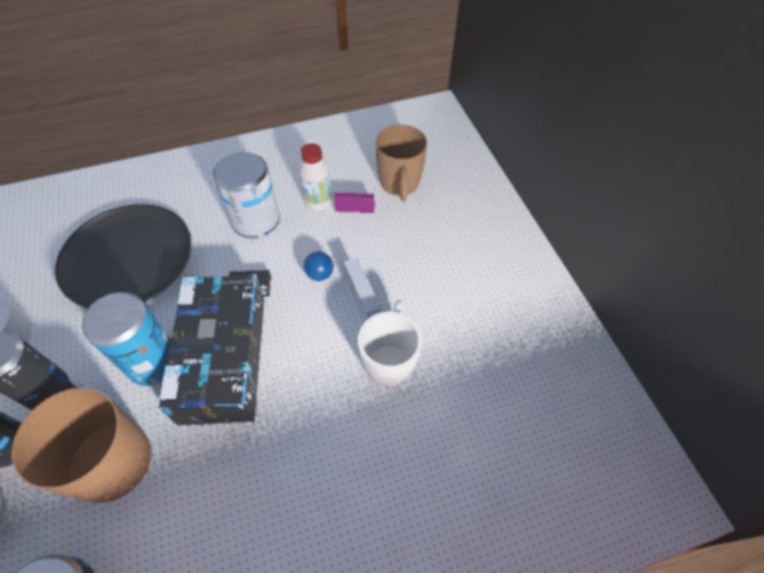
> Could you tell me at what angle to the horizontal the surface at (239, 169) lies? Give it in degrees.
0°.
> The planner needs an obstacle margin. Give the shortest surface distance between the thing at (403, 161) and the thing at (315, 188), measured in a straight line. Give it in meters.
0.075 m.
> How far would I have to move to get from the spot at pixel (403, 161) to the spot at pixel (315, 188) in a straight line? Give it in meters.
0.135 m.
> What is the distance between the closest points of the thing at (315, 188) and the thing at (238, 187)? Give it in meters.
0.043 m.
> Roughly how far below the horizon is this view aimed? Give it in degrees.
57°.
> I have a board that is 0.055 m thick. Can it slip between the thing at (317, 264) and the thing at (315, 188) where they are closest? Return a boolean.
True
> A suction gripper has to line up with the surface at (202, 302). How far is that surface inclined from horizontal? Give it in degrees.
0°.
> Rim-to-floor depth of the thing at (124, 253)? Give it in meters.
0.011 m.
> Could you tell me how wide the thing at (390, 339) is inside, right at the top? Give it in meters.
0.066 m.
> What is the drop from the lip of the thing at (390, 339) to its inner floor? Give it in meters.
0.069 m.
